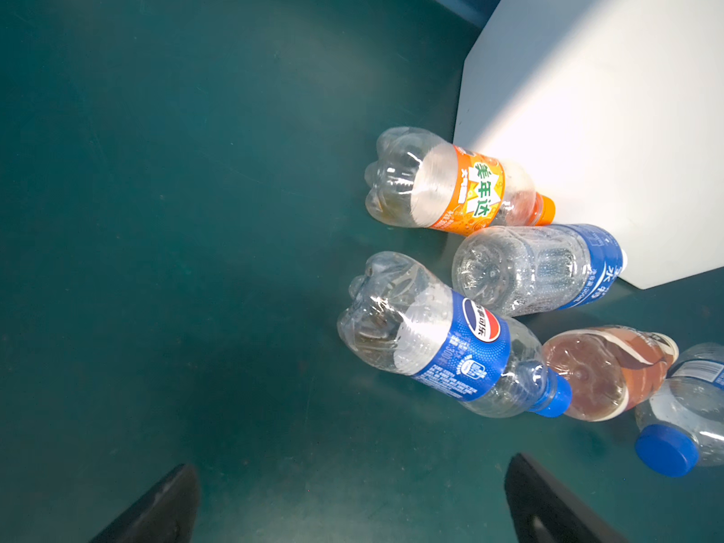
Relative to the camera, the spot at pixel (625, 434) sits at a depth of 263 mm.
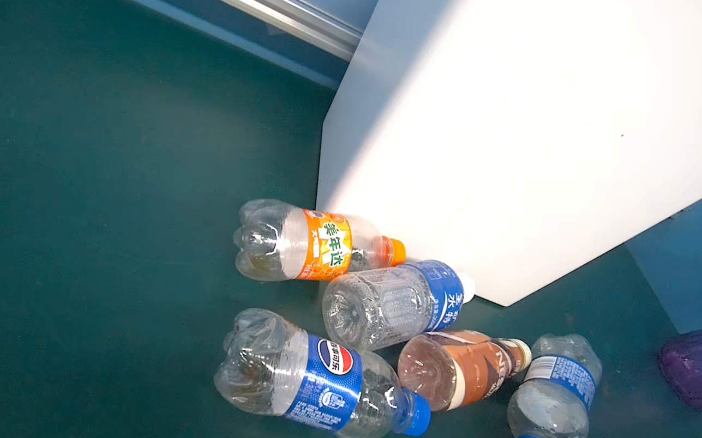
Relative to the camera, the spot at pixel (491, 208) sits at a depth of 333 mm.
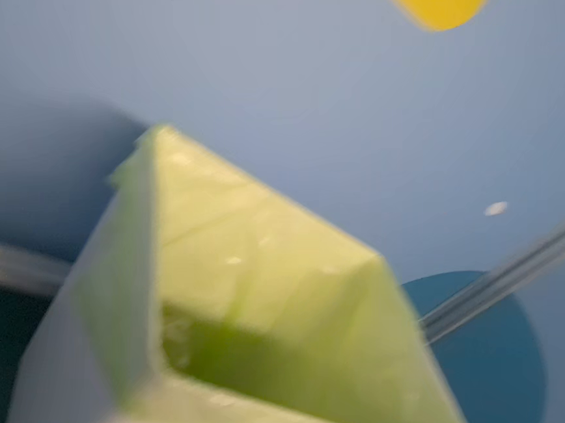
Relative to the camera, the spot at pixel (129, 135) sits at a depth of 410 mm.
